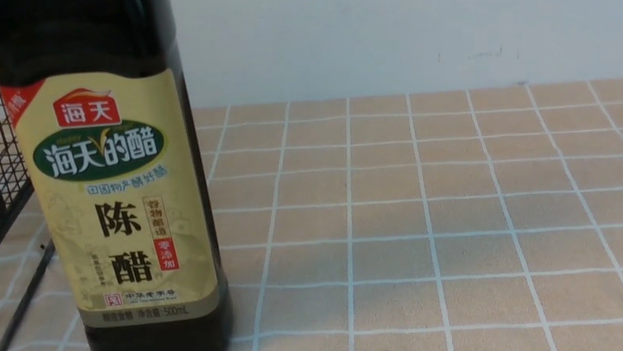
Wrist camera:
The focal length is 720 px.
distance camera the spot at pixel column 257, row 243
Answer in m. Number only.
0.422
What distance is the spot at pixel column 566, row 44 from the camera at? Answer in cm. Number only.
56.7
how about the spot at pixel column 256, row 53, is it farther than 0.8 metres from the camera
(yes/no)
no
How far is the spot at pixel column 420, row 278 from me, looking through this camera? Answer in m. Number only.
0.382
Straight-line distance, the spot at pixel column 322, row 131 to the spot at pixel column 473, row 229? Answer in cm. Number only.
16.5
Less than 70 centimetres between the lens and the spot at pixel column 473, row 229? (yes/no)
yes
